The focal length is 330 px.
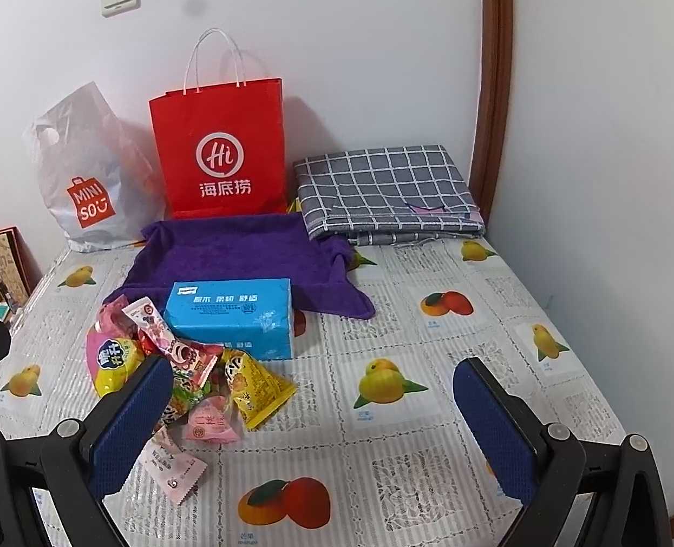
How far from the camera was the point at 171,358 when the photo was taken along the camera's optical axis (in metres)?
0.313

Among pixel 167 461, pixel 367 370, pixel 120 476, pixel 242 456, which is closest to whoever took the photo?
pixel 120 476

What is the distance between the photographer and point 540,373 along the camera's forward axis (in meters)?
0.356

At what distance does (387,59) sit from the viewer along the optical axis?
582 mm

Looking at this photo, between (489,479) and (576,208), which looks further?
(576,208)

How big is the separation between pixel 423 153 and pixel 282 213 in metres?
0.333

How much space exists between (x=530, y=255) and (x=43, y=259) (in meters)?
1.263

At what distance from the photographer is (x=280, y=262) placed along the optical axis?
0.531 metres

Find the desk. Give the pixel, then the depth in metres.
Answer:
(415, 478), 0.270 metres

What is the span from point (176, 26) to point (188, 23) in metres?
0.026

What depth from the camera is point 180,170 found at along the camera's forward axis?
524 millimetres

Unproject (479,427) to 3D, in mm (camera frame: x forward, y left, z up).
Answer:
(89, -45, -48)

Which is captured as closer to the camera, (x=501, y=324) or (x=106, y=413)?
(x=106, y=413)

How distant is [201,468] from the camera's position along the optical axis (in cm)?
25.6

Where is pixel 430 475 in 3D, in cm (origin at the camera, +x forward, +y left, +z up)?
(27.1, -9.3, -19.5)

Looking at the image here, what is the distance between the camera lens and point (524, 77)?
0.531 meters

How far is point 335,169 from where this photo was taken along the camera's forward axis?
65.4 centimetres

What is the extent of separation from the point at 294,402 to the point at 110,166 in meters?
0.485
